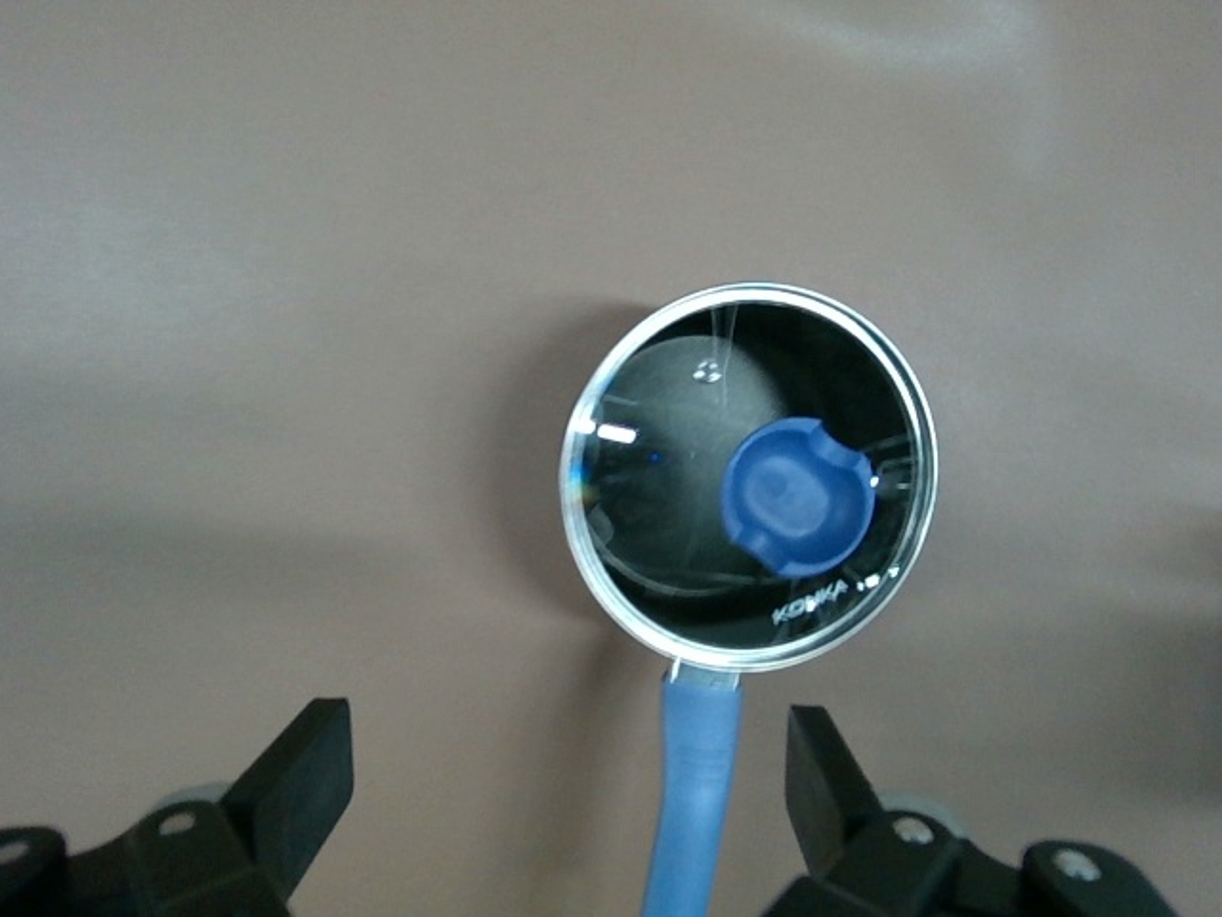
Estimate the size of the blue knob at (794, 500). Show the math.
Real span ≈ 5.4 cm
Endpoints: (752, 556), (839, 442)
Span in the image = sqrt((839 - 752)^2 + (556 - 442)^2) = 143 px
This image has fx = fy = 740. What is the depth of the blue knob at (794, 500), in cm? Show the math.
Depth = focal length * real span / span in the image = 740 * 5.4 / 143 = 27.9 cm
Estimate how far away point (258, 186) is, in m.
0.364
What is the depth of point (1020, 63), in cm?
41.5
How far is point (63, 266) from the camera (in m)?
0.355
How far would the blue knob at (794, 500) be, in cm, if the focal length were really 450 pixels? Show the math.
Depth = focal length * real span / span in the image = 450 * 5.4 / 143 = 17.0 cm
